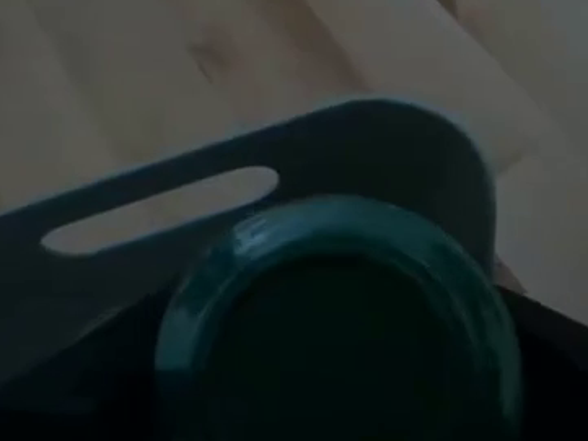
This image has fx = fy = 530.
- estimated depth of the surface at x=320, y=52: 20 cm
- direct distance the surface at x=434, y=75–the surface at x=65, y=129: 14 cm
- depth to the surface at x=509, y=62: 19 cm
